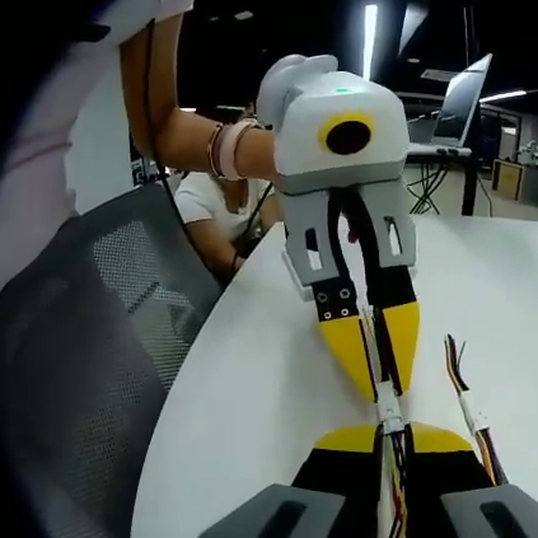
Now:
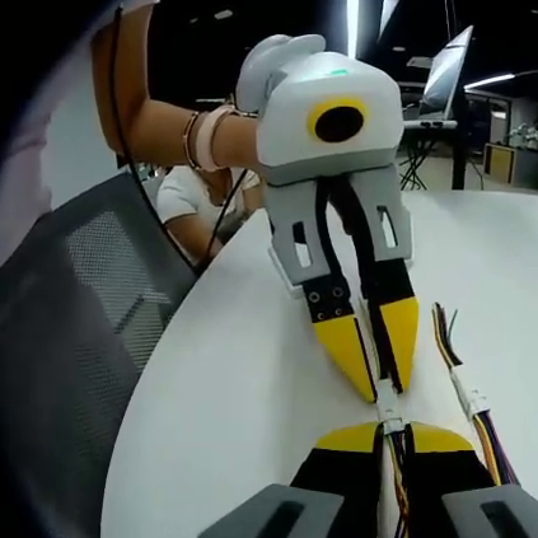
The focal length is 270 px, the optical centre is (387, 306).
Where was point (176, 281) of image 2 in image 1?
[202, 293]
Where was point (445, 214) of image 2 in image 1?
[454, 238]
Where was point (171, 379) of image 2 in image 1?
[207, 390]
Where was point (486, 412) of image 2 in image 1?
[487, 429]
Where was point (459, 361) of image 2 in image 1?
[467, 387]
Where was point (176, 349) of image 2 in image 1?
[209, 361]
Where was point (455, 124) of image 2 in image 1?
[470, 151]
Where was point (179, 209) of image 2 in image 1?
[197, 214]
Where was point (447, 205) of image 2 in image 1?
[456, 230]
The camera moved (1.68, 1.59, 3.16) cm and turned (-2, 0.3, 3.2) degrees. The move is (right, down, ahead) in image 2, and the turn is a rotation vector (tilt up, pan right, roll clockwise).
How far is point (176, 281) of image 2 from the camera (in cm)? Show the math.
In image 1: (202, 293)
Lens distortion: too large to triangulate
Depth by eye ≈ 24.1 cm
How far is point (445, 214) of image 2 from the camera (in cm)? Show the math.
In image 1: (454, 238)
Lens distortion: too large to triangulate
Depth by eye ≈ 40.2 cm
